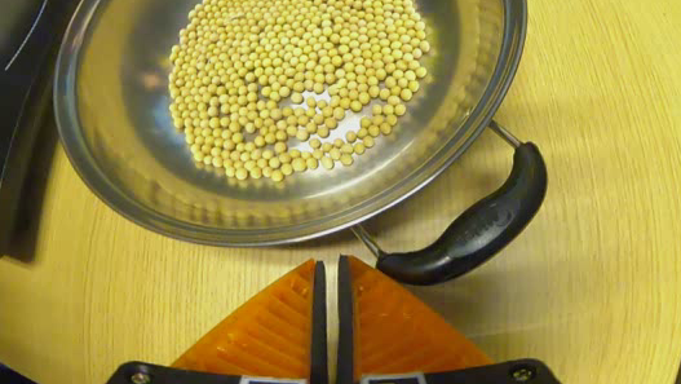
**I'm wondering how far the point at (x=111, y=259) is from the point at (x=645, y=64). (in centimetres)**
I'd say 37.8 cm.

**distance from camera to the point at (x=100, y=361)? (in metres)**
It's about 0.226 m away.

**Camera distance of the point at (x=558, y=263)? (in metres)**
Approximately 0.196 m.

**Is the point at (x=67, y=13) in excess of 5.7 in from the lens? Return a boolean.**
true

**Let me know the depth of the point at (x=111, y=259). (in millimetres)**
I'd estimate 242 mm.

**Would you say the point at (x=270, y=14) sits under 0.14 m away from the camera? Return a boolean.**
false

